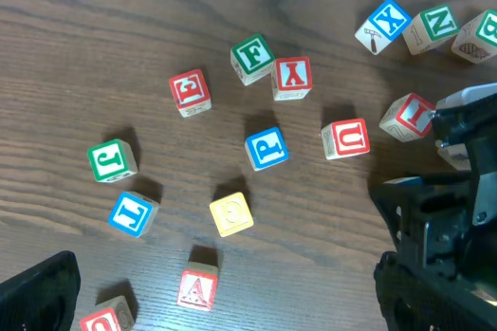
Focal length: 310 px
Report the distance the green-lettered cube at (111,155) lies ahead of the fingertips along the gripper's heading. Give it in mm. Return JSON.
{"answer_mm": 170}

Left/right offset of the green-lettered cube at (111,155) with respect to the end effector? Give it in mm. Return JSON. Positive means left.
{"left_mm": 97}

vertical offset of the red-lettered cube at (187,83) from the tool axis in the gripper's own frame? Give it in mm. Return JSON. Count up as positive.
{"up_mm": 13}

Is the gripper's aim off the yellow cube at (229,208) by no more than 30 millimetres? Return JSON.
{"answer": false}

Where is the red-lettered cube at (187,83) left-right relative to the gripper fingers, and how far? Give it in mm. Return JSON. Count left as positive.
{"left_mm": 32}

Tell me the distance between the camera and the red-lettered cube at (187,83). Give it in mm. Return JSON.
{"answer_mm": 272}

How far forward is the yellow cube at (229,208), measured from the fingertips along where the gripper points? Give it in mm. Return JSON.
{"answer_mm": 147}

